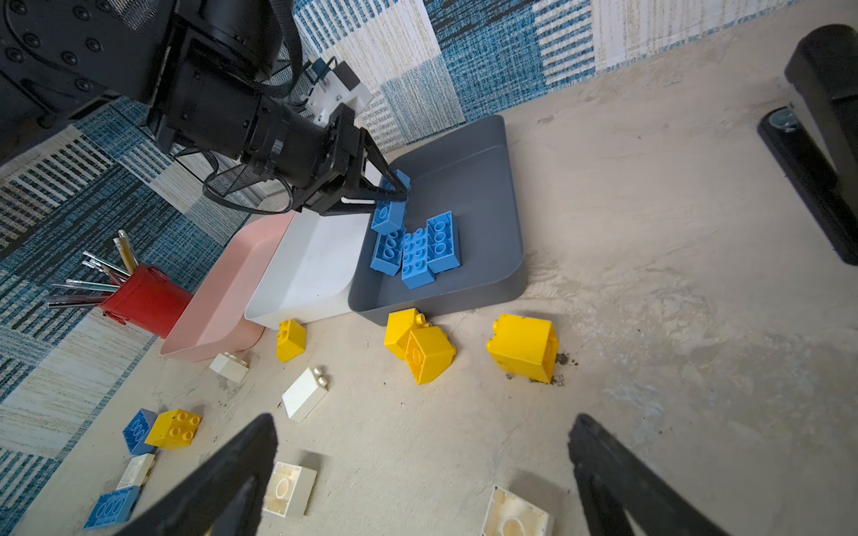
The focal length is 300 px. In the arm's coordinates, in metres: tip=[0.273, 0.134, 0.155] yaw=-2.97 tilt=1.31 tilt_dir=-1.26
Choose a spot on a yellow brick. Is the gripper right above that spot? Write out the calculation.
Yellow brick: at (523, 347)
Spot straight below the gripper: (519, 507)
Error right in the picture ≈ 0.025 m
Error up in the picture ≈ 0.082 m
Picture right, in the arm's axes = (cos(yaw), sin(yaw)) = (cos(-2.97), sin(-2.97)) = (-0.985, -0.171)
Picture up, in the arm's axes = (-sin(yaw), cos(yaw)) = (0.171, -0.985)
Move = error right × picture right + error up × picture up = 0.025 × (-0.985, -0.171) + 0.082 × (0.171, -0.985) = (-0.011, -0.085) m
Goal = tip + move = (0.273, 0.134) + (-0.011, -0.085) = (0.262, 0.049) m
Length of the move = √((-0.011)² + (-0.085)²) = 0.086 m
Lined up (within 0.02 m)? 0.086 ≥ 0.02, so no
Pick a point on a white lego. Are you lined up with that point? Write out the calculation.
White lego: at (308, 389)
Spot straight below the gripper: (519, 507)
Error right in the picture ≈ -0.191 m
Error up in the picture ≈ 0.106 m
Picture right, in the arm's axes = (cos(yaw), sin(yaw)) = (cos(-2.97), sin(-2.97)) = (-0.985, -0.171)
Picture up, in the arm's axes = (-sin(yaw), cos(yaw)) = (0.171, -0.985)
Move = error right × picture right + error up × picture up = -0.191 × (-0.985, -0.171) + 0.106 × (0.171, -0.985) = (0.206, -0.072) m
Goal = tip + move = (0.273, 0.134) + (0.206, -0.072) = (0.479, 0.062) m
Length of the move = √(0.206² + (-0.072)²) = 0.218 m
Lined up (within 0.02 m)? 0.218 ≥ 0.02, so no
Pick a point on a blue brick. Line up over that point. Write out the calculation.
Blue brick: at (445, 259)
Spot straight below the gripper: (519, 507)
Error right in the picture ≈ -0.028 m
Error up in the picture ≈ 0.193 m
Picture right, in the arm's axes = (cos(yaw), sin(yaw)) = (cos(-2.97), sin(-2.97)) = (-0.985, -0.171)
Picture up, in the arm's axes = (-sin(yaw), cos(yaw)) = (0.171, -0.985)
Move = error right × picture right + error up × picture up = -0.028 × (-0.985, -0.171) + 0.193 × (0.171, -0.985) = (0.061, -0.185) m
Goal = tip + move = (0.273, 0.134) + (0.061, -0.185) = (0.334, -0.051) m
Length of the move = √(0.061² + (-0.185)²) = 0.195 m
Lined up already (within 0.02 m)? 0.195 ≥ 0.02, so no
